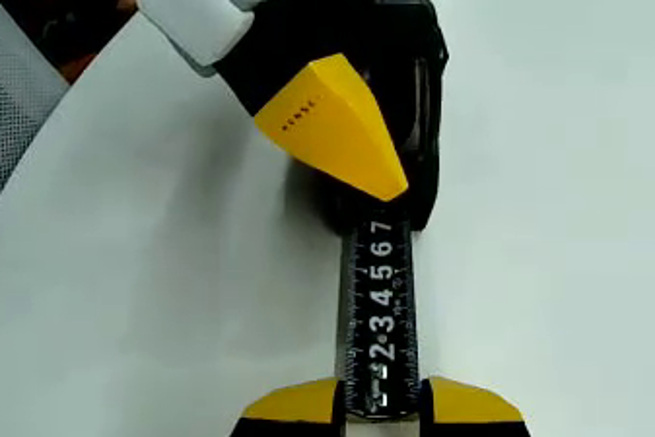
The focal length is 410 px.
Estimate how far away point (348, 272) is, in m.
0.135
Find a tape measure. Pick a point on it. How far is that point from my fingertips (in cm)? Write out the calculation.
Where the fingertips would meet: pixel (397, 364), depth ≈ 12.5 cm
Tape measure: pixel (381, 331), depth ≈ 12.0 cm
Forward = object depth - fingertip depth = 12.0 - 12.5 = -0.5 cm
Right of the fingertips ≈ -0.5 cm
Down from the fingertips ≈ -1.4 cm
Total distance = √(forward² + right² + down²) = √((-0.5)² + (-0.5)² + (-1.4)²) = 1.6 cm
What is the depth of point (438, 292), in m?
0.157
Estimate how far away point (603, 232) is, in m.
0.173
